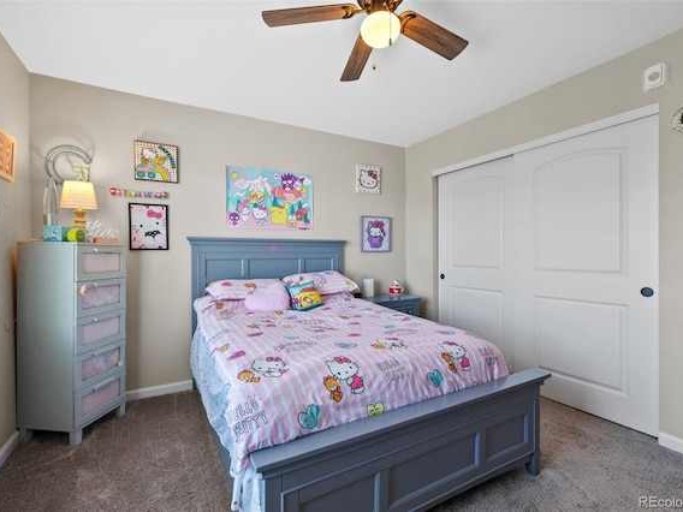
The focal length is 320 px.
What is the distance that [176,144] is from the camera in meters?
2.74

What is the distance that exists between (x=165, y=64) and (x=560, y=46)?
2607 mm

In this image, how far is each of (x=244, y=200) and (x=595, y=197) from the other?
2801 millimetres

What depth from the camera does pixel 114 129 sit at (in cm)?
252

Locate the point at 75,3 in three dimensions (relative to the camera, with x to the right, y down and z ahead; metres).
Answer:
(-1.41, -1.33, 1.67)

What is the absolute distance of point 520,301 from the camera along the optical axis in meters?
2.86

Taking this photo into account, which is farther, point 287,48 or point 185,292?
point 185,292

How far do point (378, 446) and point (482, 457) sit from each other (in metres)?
0.64

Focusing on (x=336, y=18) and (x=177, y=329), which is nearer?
(x=336, y=18)

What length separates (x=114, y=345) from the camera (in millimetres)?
2208

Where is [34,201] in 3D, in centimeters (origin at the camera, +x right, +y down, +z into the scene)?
(-221, -39, 226)

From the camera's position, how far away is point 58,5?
169cm

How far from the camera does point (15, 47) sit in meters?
1.98

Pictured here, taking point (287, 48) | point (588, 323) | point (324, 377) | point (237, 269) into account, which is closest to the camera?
point (324, 377)

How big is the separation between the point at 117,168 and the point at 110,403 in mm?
1747

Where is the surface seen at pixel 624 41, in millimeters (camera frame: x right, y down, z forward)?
(1762, -1339, 2077)

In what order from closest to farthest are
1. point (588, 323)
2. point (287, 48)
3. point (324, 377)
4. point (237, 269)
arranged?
point (324, 377), point (287, 48), point (588, 323), point (237, 269)

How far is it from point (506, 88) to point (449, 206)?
4.00 ft

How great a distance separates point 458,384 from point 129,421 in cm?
221

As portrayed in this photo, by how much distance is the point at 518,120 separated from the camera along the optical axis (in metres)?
2.80

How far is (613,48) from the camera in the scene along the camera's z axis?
7.04 ft

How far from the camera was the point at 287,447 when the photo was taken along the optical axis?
1.11 meters

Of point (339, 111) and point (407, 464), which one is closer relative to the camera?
point (407, 464)
